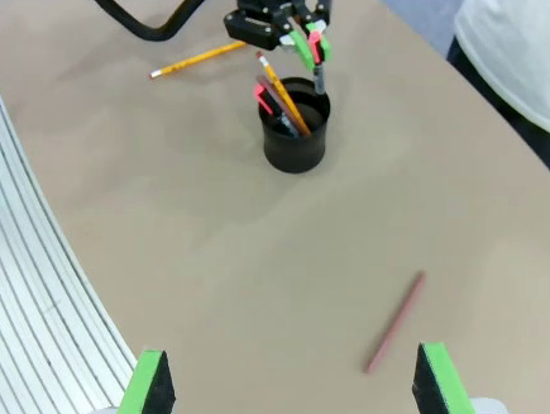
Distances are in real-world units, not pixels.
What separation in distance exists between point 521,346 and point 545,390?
7.1 centimetres

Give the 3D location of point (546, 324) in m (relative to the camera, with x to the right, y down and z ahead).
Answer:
(0.354, 0.150, 0.511)

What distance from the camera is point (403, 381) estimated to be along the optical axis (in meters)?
0.501

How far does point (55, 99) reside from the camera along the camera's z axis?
65.7 cm

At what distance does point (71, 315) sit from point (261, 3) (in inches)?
21.59

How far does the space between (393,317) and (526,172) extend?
0.939 ft

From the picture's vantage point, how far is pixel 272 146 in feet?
1.814

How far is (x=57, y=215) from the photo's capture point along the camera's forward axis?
0.591 m

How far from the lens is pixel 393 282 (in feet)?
1.779

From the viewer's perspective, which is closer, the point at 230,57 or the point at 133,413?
the point at 133,413

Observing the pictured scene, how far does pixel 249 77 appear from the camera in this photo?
2.135 feet

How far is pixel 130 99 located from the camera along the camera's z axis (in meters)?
0.648

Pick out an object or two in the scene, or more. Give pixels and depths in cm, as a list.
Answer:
- orange pencil (290, 104): 51.8 cm

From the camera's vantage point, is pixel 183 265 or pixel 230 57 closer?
pixel 183 265

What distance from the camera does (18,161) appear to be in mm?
772

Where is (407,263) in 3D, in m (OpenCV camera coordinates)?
(0.164, 0.070, 0.549)

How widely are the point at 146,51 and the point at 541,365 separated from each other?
28.66 inches

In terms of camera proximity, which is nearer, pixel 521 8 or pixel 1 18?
pixel 521 8
